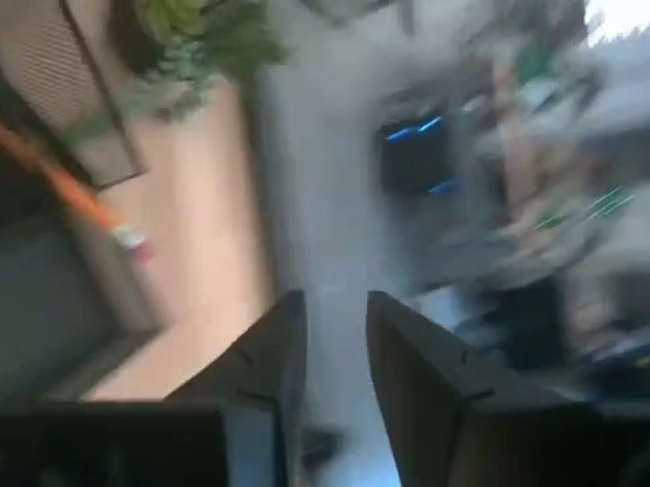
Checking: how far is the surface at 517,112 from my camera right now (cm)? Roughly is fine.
Approx. 284 cm
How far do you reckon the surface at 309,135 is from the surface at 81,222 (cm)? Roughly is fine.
Approx. 200 cm
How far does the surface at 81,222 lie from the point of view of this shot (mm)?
Approx. 303 mm
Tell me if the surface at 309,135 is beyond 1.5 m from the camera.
Yes
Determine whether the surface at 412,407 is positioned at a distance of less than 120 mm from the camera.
Yes
